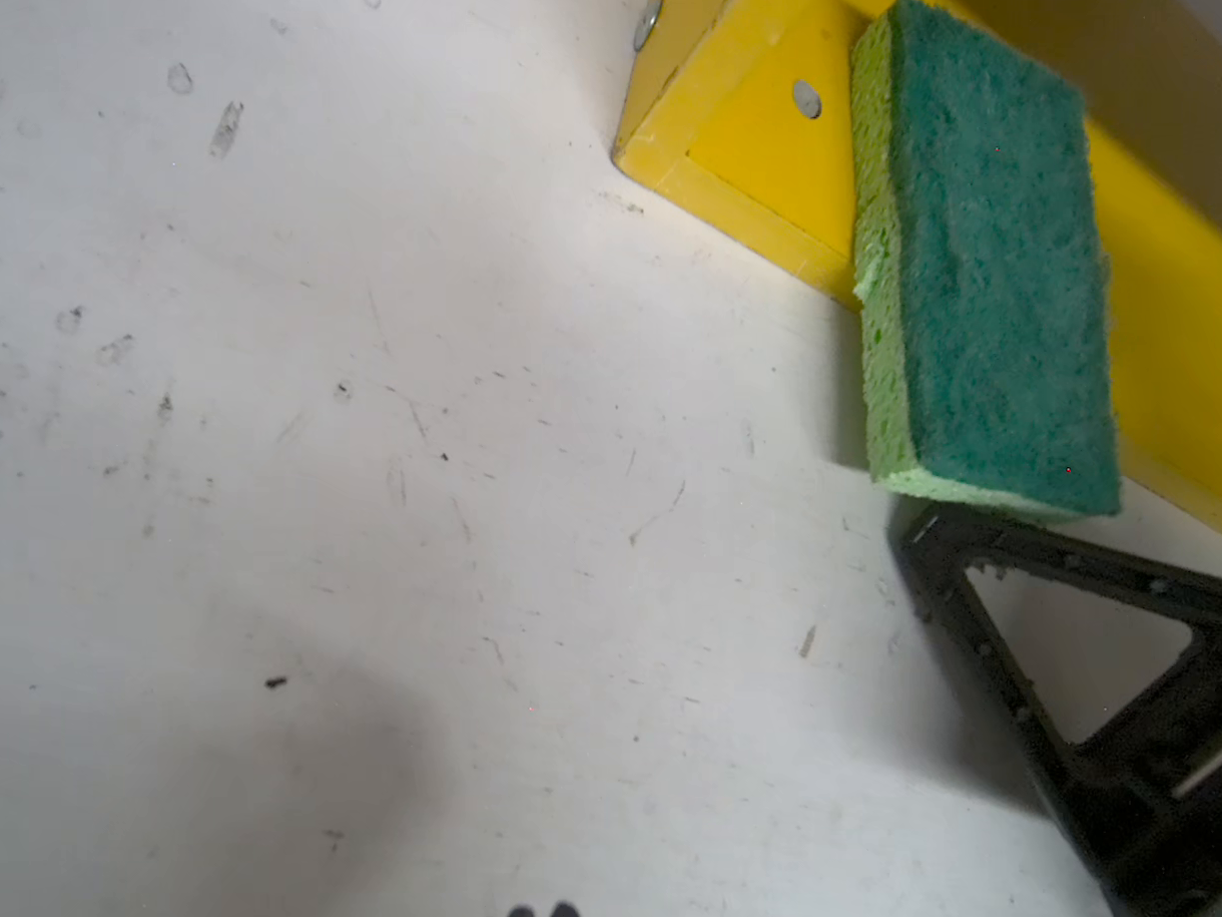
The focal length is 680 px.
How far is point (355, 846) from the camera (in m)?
0.115
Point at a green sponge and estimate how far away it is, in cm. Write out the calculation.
Pixel: (979, 249)
Edge pixels: (965, 24), (994, 505)
Size in pixels = sqrt((994 - 965)^2 + (505 - 24)^2) = 482 px
Real size ≈ 11.7 cm
Distance from the camera = focal length * real size / size in pixels = 680 * 11.7 / 482 = 16.5 cm
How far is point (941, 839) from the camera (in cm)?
16.8
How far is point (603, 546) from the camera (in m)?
0.143
